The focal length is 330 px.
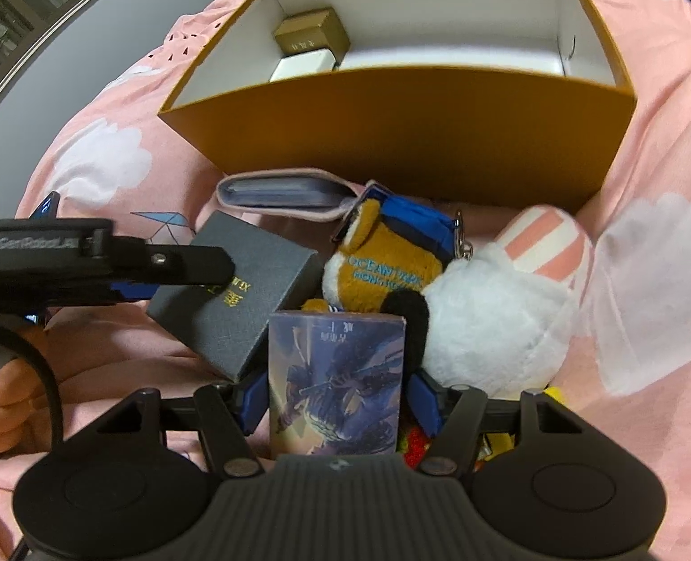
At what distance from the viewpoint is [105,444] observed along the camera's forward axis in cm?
5.2

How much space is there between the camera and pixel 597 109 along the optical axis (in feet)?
0.326

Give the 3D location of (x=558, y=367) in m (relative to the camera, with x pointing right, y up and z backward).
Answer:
(0.095, -0.038, -0.125)

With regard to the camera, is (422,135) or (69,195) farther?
(69,195)

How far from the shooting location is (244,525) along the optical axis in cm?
3.9

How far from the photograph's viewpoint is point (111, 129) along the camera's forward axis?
9.45 inches

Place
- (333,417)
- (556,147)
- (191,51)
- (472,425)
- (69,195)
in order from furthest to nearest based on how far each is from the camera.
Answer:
(191,51), (69,195), (556,147), (333,417), (472,425)

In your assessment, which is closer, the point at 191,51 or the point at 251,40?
the point at 251,40

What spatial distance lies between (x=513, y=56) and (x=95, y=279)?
1.169 ft

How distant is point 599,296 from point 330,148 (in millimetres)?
177

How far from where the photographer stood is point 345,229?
0.159 meters

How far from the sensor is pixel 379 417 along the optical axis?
0.111 metres

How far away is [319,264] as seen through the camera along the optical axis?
16.4 centimetres

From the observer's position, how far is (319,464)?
0.058 metres

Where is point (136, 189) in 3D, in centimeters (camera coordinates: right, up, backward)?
(-17.1, 7.6, -23.1)

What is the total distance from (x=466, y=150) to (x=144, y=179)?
0.793 ft

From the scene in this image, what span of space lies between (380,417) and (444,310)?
51mm

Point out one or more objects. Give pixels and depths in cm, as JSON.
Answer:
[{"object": "white plush", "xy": [494, 328], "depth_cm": 12.2}, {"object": "brown plush", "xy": [382, 257], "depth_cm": 15.5}, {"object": "upright card box", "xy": [335, 373], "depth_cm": 11.2}, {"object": "pink card wallet", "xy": [279, 195], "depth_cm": 15.8}, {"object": "orange box", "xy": [391, 122], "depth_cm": 16.2}]
